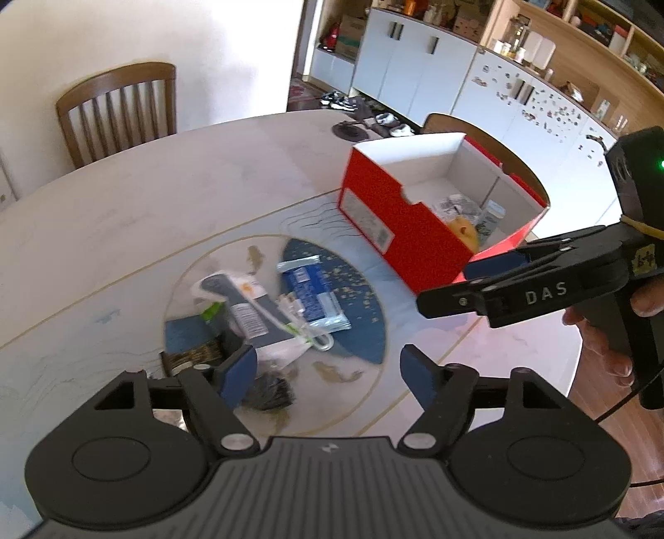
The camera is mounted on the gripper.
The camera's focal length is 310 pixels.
From the camera's point of view, how much farther is the spot at x=481, y=218 than the spot at x=126, y=241?
92mm.
Tell me the distance from the viewpoint to the spot at x=343, y=217.
440mm.
the spot at x=300, y=120 vs the spot at x=128, y=235, which is further away
The spot at x=300, y=120.
